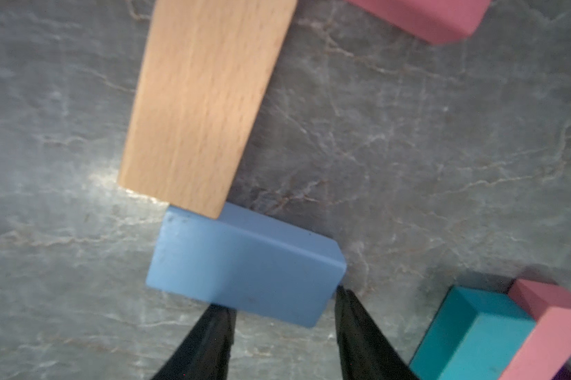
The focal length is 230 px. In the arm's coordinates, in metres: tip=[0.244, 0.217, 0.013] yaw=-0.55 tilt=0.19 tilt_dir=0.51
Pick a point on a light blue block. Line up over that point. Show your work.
Light blue block: pixel (246, 262)
Spot straight below the gripper: (284, 307)
Gap right in the picture ≈ -0.013 m
Gap up in the picture ≈ 0.029 m
Picture right, in the arm's axes = (cos(yaw), sin(yaw)) = (cos(-0.55), sin(-0.55)) = (0.853, -0.523)
Picture up, in the arm's axes = (-sin(yaw), cos(yaw)) = (0.523, 0.853)
Move = gap right × picture right + gap up × picture up = -0.013 × (0.853, -0.523) + 0.029 × (0.523, 0.853) = (0.004, 0.032) m
New position = tip + move = (0.244, 0.217) + (0.004, 0.032) = (0.248, 0.249) m
Distance to move = √(0.004² + 0.032²) = 0.032 m
Lined up before the move (within 0.02 m)? 0.032 ≥ 0.02, so no
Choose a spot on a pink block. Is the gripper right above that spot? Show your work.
Pink block: pixel (543, 348)
Spot straight below the gripper: (284, 307)
Gap right in the picture ≈ 0.116 m
Gap up in the picture ≈ -0.024 m
Picture right, in the arm's axes = (cos(yaw), sin(yaw)) = (cos(-0.55), sin(-0.55)) = (0.853, -0.523)
Picture up, in the arm's axes = (-sin(yaw), cos(yaw)) = (0.523, 0.853)
Move = gap right × picture right + gap up × picture up = 0.116 × (0.853, -0.523) + (-0.024) × (0.523, 0.853) = (0.086, -0.081) m
New position = tip + move = (0.244, 0.217) + (0.086, -0.081) = (0.330, 0.136) m
Distance to move = √(0.086² + (-0.081)²) = 0.118 m
Lined up (within 0.02 m)? 0.118 ≥ 0.02, so no
